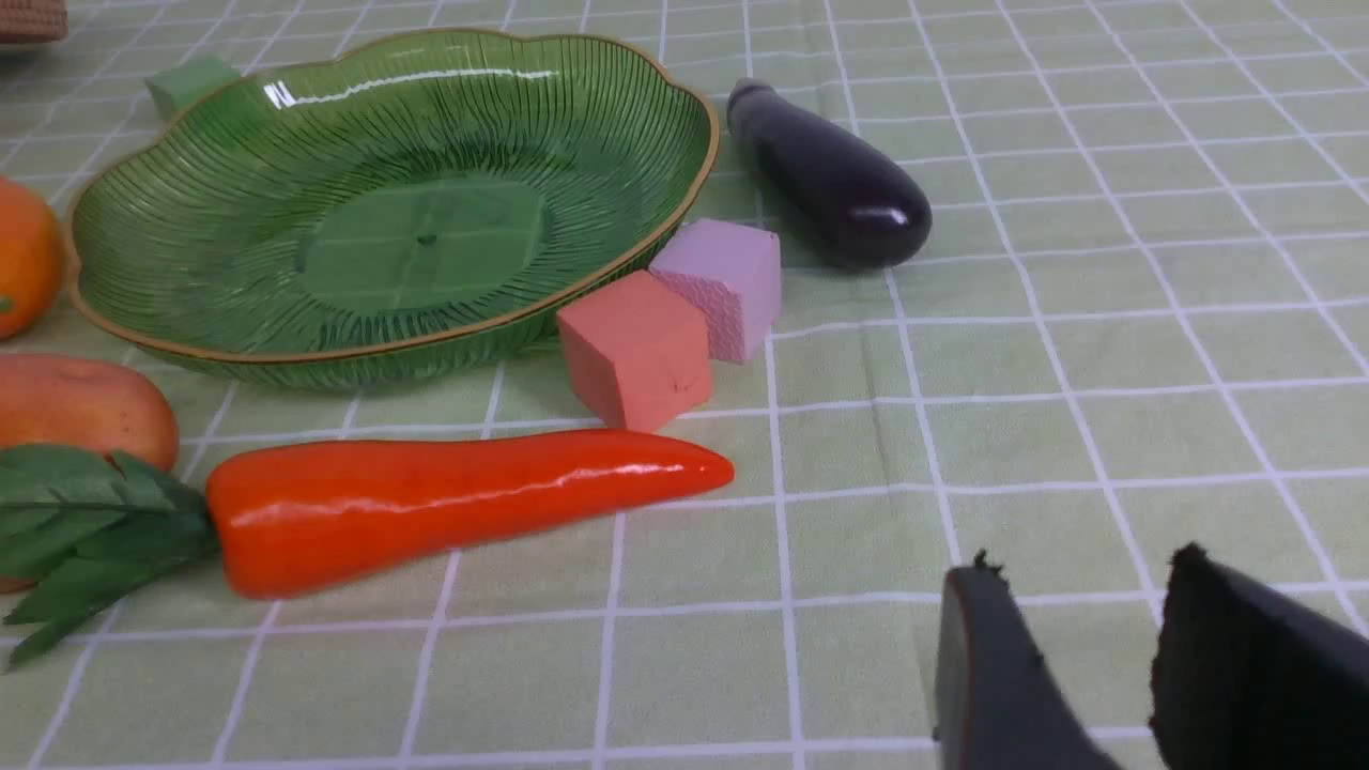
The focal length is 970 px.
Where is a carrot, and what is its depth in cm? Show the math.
Pixel: (329, 509)
Edge pixels: (219, 536), (637, 432)
Size in the image = sqrt((637 - 219)**2 + (536 - 432)**2) = 431 px
Physical size ~ 11.5 cm
Depth = focal length * physical size / size in the image = 970 * 11.5 / 431 = 25.9 cm
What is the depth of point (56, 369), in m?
0.279
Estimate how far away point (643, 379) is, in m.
0.301
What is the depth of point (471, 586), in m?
0.276
